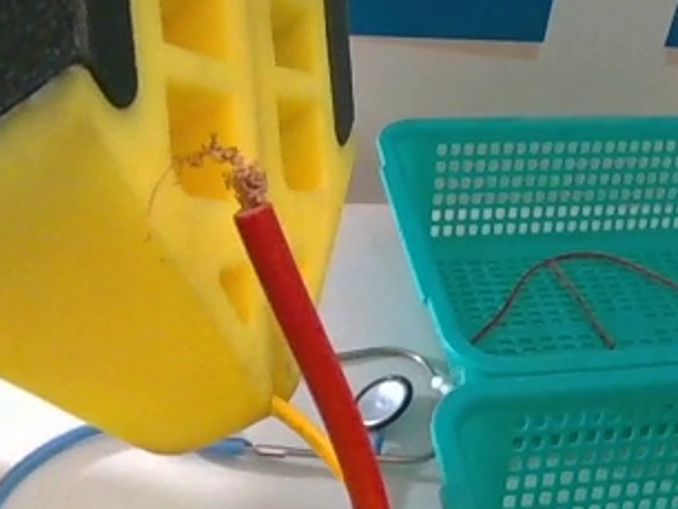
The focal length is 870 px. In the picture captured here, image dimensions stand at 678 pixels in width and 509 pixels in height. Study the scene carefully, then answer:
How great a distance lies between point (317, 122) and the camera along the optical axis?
101mm

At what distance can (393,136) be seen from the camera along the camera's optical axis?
64.2cm

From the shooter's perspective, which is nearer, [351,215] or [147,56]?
[147,56]

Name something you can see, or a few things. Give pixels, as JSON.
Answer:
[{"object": "red cable", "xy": [313, 361]}]

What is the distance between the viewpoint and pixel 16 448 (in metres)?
0.529

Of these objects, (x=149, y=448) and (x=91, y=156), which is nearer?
(x=91, y=156)

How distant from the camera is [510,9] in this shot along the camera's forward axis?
710 mm

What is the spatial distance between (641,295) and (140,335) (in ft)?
2.117

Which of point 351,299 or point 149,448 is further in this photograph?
point 351,299

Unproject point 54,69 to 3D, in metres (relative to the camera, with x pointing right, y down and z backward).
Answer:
(-0.021, -0.014, -0.066)

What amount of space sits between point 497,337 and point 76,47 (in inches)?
22.82

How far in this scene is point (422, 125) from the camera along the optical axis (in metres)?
0.650

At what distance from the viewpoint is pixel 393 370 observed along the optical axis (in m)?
0.592

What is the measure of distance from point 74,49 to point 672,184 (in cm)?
70.5

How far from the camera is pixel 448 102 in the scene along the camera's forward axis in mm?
759

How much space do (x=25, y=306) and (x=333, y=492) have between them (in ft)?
1.511

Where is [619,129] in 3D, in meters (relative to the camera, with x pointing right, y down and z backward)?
(0.220, -0.098, -0.674)

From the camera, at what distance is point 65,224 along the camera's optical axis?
2.78 inches
